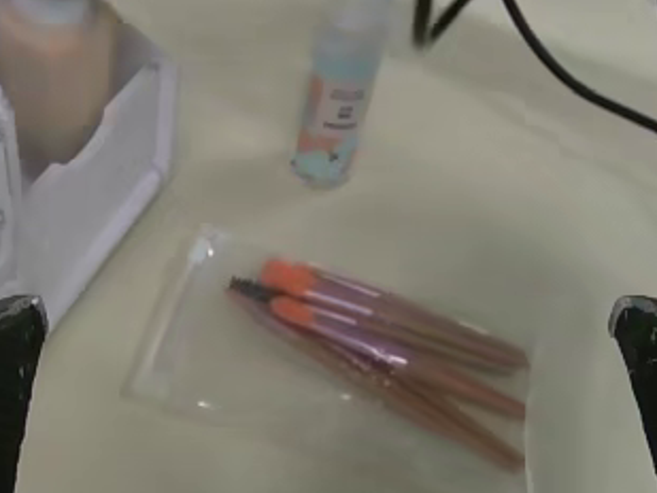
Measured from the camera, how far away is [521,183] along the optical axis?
0.43 m

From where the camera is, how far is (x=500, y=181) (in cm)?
43.2

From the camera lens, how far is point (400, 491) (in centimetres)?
29.6

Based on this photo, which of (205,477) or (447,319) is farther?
(447,319)

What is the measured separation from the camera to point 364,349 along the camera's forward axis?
326mm

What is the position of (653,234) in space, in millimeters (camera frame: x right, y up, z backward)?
(158, 6, -423)

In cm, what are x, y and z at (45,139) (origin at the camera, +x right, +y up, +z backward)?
(-11.0, 4.2, -31.8)

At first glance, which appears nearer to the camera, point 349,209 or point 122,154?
point 122,154

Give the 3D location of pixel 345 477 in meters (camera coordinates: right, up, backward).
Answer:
(0.006, -0.081, -0.296)

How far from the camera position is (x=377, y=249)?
38.0cm

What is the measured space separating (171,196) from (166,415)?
118mm

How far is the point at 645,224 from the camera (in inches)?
16.88

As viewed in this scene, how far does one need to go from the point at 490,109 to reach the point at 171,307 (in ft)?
0.74

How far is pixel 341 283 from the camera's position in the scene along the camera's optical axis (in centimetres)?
35.1

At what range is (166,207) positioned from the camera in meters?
0.38

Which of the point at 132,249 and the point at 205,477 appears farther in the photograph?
the point at 132,249

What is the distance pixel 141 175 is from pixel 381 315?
0.388 feet

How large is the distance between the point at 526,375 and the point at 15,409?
0.920ft

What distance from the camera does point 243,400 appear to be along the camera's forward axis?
0.31 meters

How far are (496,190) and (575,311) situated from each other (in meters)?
0.08

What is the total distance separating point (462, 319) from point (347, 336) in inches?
2.28
